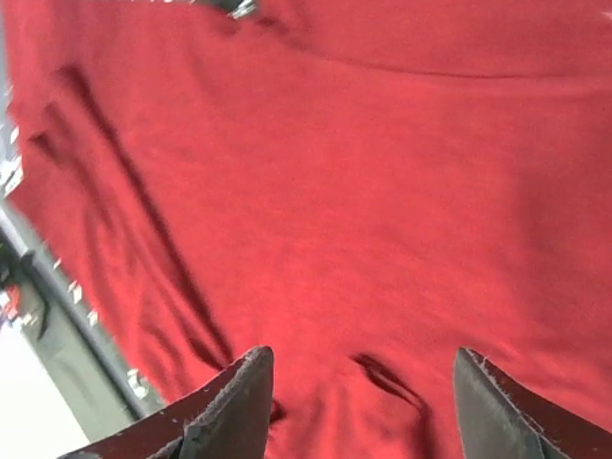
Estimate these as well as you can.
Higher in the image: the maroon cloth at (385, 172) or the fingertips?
the maroon cloth at (385, 172)

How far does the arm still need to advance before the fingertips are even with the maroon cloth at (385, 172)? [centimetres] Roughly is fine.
14

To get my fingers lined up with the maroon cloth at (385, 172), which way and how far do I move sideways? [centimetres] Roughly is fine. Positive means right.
1

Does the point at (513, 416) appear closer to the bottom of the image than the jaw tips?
yes

